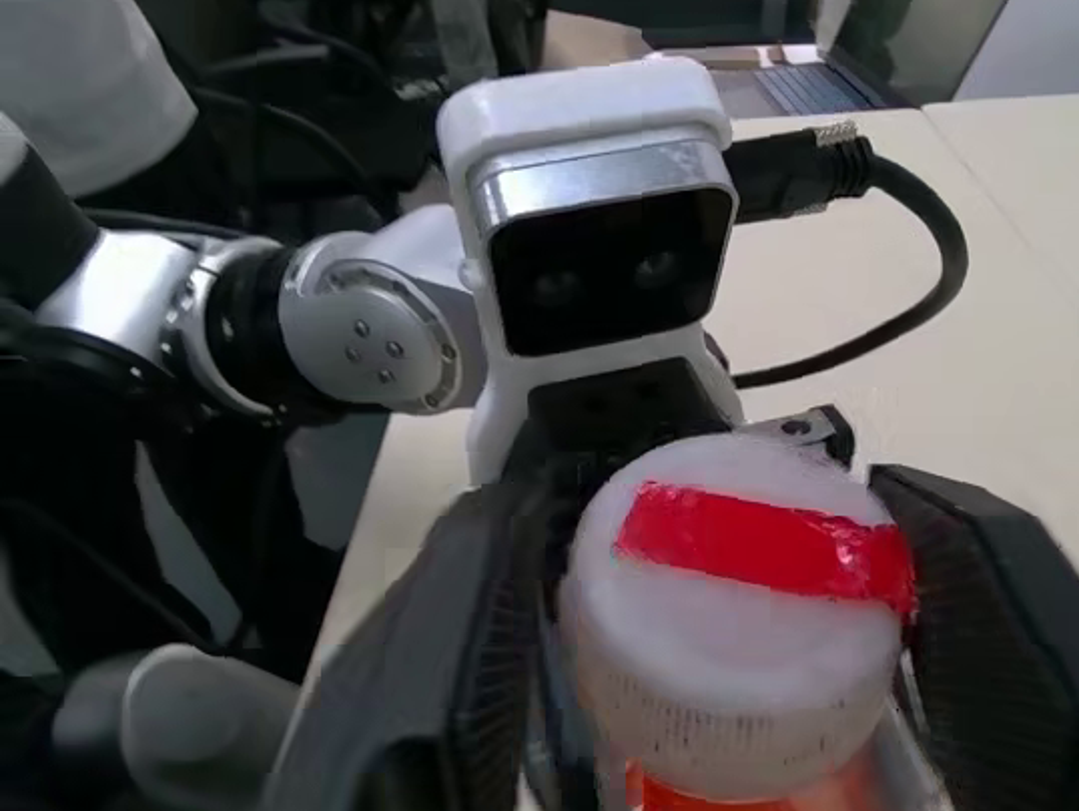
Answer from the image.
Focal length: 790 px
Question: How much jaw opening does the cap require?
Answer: 36 mm.

